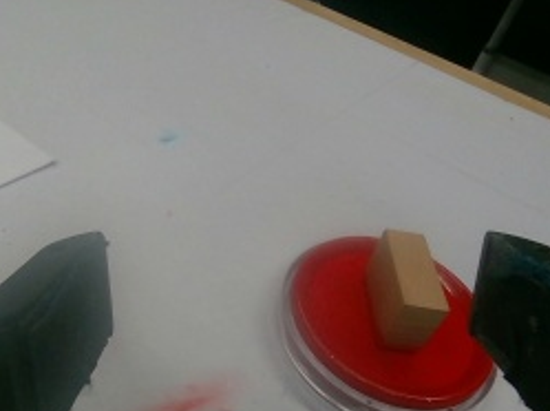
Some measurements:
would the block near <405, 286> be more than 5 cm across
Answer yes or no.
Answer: No
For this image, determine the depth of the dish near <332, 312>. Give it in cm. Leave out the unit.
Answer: 16.8
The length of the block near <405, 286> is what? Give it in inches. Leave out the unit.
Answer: 1.6
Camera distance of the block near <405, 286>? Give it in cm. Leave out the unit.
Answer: 15.0
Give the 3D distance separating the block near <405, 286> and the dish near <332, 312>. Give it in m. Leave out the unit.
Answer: 0.029
